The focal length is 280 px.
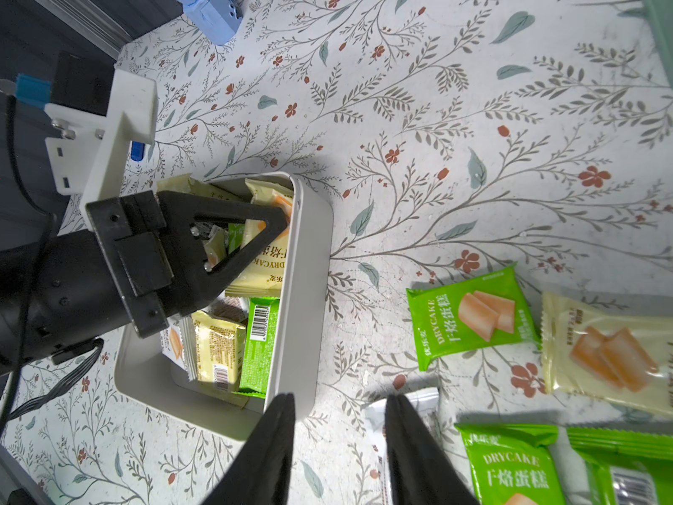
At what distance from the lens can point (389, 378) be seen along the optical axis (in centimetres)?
20.9

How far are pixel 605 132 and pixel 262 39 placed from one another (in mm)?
401

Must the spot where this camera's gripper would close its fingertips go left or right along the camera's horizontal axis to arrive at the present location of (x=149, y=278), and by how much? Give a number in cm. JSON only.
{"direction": "left", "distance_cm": 9.6}

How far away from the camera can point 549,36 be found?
0.21 metres

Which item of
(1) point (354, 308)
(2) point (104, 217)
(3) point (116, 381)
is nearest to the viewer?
(2) point (104, 217)

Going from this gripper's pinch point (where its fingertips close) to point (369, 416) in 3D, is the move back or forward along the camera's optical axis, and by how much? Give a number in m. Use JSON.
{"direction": "forward", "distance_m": 0.104}

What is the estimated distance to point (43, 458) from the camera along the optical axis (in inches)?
15.33

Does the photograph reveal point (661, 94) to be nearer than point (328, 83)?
Yes

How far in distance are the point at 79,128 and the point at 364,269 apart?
0.20 m

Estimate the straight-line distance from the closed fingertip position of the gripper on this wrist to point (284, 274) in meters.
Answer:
0.11

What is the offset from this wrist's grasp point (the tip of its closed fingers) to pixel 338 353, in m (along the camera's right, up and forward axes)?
(-0.001, -0.027, 0.134)

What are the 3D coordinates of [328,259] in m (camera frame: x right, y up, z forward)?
(-0.007, -0.005, 0.250)

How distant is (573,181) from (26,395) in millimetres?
733

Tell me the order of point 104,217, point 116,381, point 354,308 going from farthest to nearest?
point 116,381, point 354,308, point 104,217

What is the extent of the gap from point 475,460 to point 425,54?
0.30 metres

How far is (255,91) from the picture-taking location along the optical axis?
0.37 metres

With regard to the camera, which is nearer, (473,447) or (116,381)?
(473,447)

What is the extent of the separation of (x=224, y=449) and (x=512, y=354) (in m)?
0.25

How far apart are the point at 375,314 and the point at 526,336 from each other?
3.96 inches

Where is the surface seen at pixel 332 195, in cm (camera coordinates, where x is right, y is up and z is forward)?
(-0.4, 5.2, 27.2)

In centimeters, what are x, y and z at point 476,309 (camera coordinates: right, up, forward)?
(9.1, -3.4, 18.1)

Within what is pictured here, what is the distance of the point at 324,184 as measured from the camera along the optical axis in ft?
0.92

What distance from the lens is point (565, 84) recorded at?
7.86 inches

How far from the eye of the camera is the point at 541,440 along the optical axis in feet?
0.51

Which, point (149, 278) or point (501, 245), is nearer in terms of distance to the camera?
point (149, 278)

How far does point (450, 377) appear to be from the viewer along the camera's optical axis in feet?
0.63

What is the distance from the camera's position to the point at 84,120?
0.16 meters
